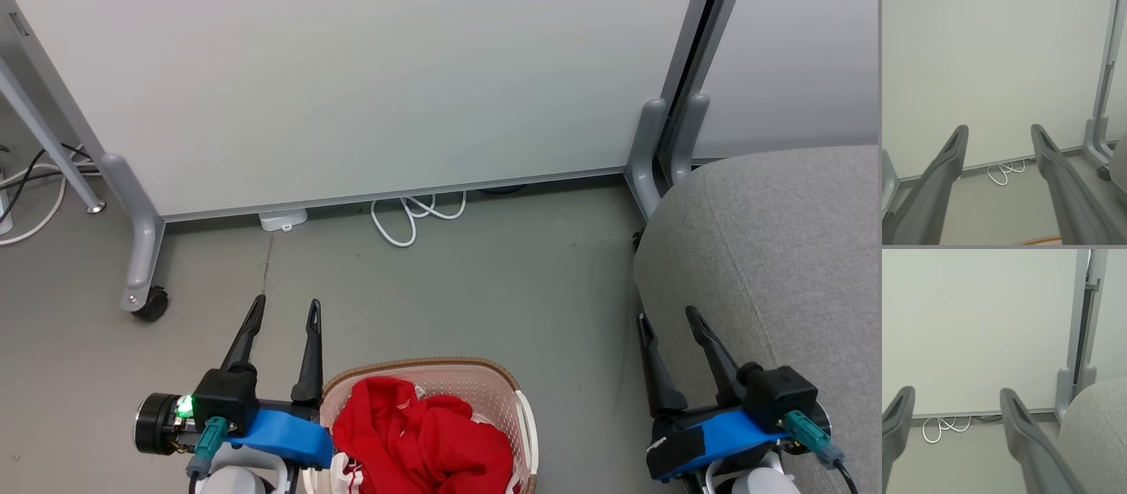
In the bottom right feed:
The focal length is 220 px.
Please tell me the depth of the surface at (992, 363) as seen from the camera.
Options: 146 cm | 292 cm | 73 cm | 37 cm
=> 73 cm
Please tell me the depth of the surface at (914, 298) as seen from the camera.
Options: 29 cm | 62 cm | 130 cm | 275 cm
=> 62 cm
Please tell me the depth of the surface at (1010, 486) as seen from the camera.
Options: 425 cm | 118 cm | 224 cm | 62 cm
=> 62 cm
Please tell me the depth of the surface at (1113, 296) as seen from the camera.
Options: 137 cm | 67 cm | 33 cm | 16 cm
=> 67 cm
